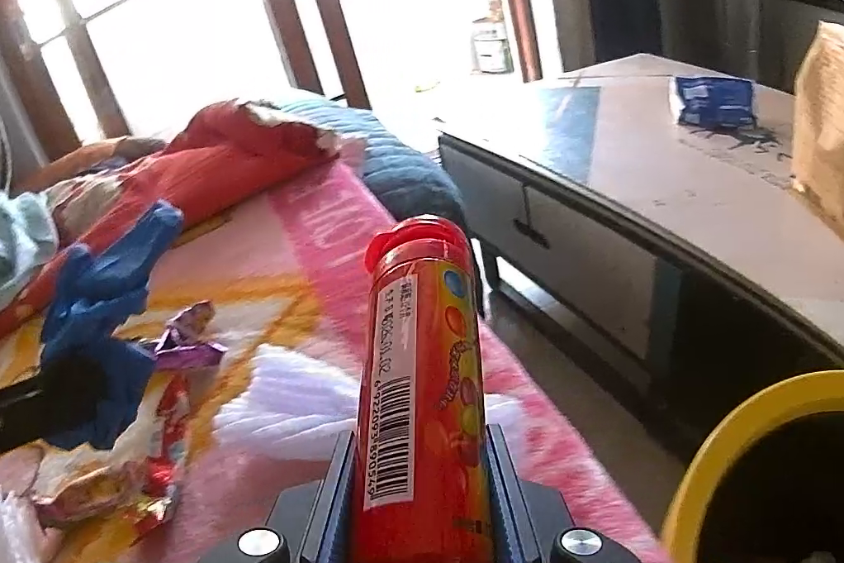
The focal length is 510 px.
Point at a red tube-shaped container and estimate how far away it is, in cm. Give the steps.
Location: (422, 397)
Edges: (358, 407), (484, 407)
Apparent size = 484 − 358 = 126 px
Physical size ≈ 2.6 cm
Depth = focal length × physical size / apparent size = 510 × 2.6 / 126 = 10.5 cm
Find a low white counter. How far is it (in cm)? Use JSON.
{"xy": [703, 216], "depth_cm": 54.7}
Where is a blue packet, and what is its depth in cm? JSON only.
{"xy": [715, 100], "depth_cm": 71.1}
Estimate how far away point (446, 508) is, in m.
0.087
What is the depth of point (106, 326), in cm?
13.7
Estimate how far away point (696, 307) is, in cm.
54.1
